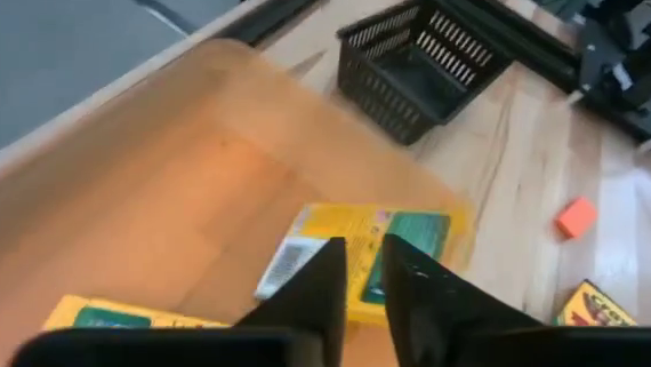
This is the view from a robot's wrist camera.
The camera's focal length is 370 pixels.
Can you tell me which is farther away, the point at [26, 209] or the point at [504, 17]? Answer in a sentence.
Comparing the point at [26, 209] with the point at [504, 17], the object at greater depth is the point at [504, 17].

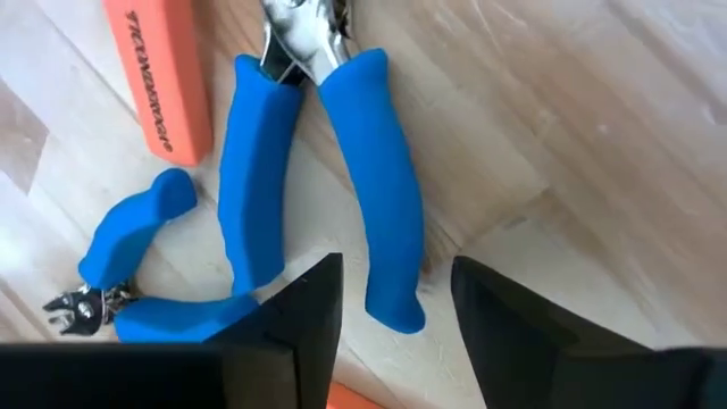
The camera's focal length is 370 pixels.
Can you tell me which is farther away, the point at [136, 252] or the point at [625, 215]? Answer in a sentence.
Comparing the point at [136, 252] with the point at [625, 215], the object at greater depth is the point at [136, 252].

